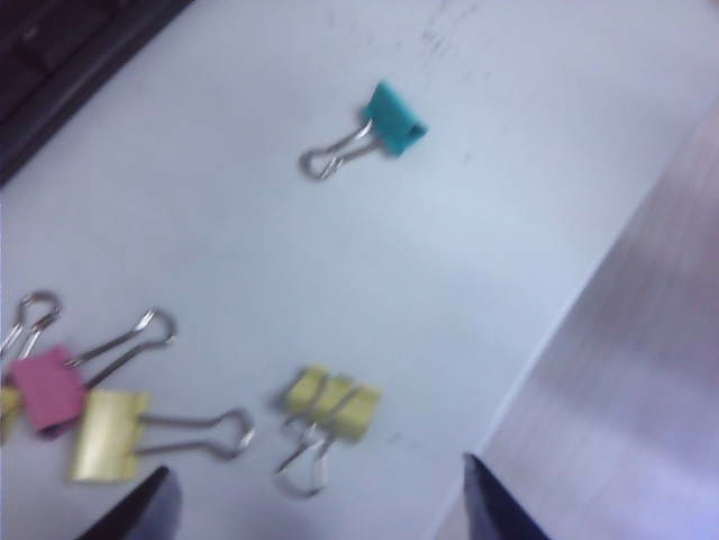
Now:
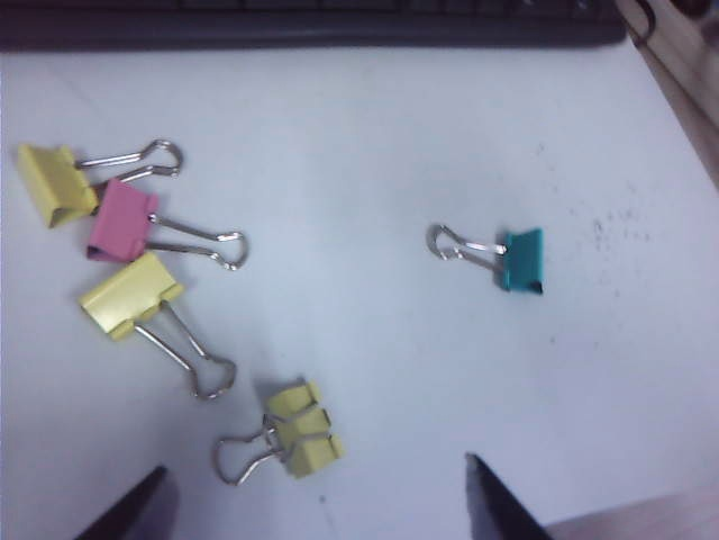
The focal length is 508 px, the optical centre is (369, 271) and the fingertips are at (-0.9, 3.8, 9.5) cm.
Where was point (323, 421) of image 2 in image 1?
[343, 384]
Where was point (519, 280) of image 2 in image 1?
[401, 137]
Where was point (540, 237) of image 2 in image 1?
[389, 87]
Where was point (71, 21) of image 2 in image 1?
out of view
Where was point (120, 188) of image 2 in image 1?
[26, 365]
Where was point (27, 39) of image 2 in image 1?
out of view
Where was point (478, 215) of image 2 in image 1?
[325, 116]
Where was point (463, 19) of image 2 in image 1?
out of view
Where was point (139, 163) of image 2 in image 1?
[24, 331]
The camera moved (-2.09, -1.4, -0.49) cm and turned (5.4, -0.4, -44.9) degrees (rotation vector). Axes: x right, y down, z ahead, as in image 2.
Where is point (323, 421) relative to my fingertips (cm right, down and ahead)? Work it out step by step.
In image 1: (343, 384)
Lens distortion: small
With the camera's turn undone = (343, 384) rotated by (-5.4, 0.4, 44.9) degrees = (254, 379)
Shift in x = 254 − 323 = -69 px
Pixels from centre = 254 − 369 = -115 px
Depth = (focal length × move right − pixels from centre × move ahead) / shift = (508 × (-2.09) − (-115) × (-0.49)) / (-69) = (-1061.72 − 56.35) / (-69) = -1118.07 / (-69) = 16.2 cm
Right of the camera = (x − centre x) × depth / focal length = (323 − 369) × 16.2 / 508 = -1.5 cm
Down from the camera = (y − centre y) × depth / focal length = (421 − 271) × 16.2 / 508 = 4.8 cm
Offset = (right, down, depth) − fingertips = (-1.5, 4.8, 16.2) − (-0.9, 3.8, 9.5) = (-0.6, 1.0, 6.7) cm
Between the fingers? no
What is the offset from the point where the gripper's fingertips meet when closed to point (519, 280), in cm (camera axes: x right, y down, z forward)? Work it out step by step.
In image 1: (401, 137)
Lens distortion: small
With the camera's turn undone = (401, 137) rotated by (-5.4, 0.4, 44.9) degrees = (470, 244)
Shift in x = 470 − 519 = -49 px
Pixels from centre = 470 − 369 = 101 px
Depth = (focal length × move right − pixels from centre × move ahead) / shift = (508 × (-2.09) − 101 × (-0.49)) / (-49) = (-1061.72 − (-49.49)) / (-49) = -1012.23 / (-49) = 20.7 cm
Right of the camera = (x − centre x) × depth / focal length = (519 − 369) × 20.7 / 508 = 6.1 cm
Down from the camera = (y − centre y) × depth / focal length = (280 − 271) × 20.7 / 508 = 0.4 cm
Offset = (right, down, depth) − fingertips = (6.1, 0.4, 20.7) − (-0.9, 3.8, 9.5) = (7.0, -3.4, 11.2) cm
Between the fingers? no
